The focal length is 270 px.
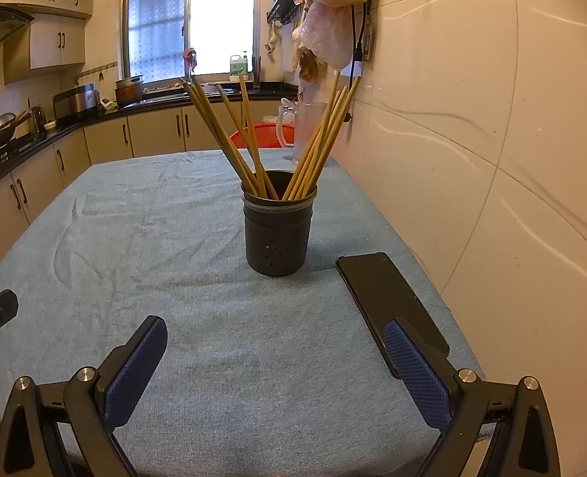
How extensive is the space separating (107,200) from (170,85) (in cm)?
186.0

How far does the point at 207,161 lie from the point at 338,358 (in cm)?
54.1

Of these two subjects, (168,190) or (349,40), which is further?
(349,40)

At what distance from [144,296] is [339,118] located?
29.8cm

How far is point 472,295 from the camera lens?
35.7 centimetres

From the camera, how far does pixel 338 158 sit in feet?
3.069

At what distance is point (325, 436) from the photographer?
158 mm

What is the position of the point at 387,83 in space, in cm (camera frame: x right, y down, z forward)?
(23.8, -38.0, 53.8)

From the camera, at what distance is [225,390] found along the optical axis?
184 mm

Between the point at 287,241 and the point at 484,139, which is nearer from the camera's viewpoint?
the point at 287,241

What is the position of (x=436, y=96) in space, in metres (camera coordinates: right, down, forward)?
(0.273, -0.265, 0.390)

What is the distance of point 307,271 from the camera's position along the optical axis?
315 mm

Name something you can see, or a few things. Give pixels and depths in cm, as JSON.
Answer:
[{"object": "dark perforated cylindrical holder", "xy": [279, 233], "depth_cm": 27.0}]

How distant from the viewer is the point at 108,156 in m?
1.384

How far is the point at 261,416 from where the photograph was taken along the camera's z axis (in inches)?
6.64

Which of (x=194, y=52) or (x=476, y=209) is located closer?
(x=476, y=209)

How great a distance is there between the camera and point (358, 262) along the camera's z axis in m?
0.319

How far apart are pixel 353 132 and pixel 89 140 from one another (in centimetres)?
164.6
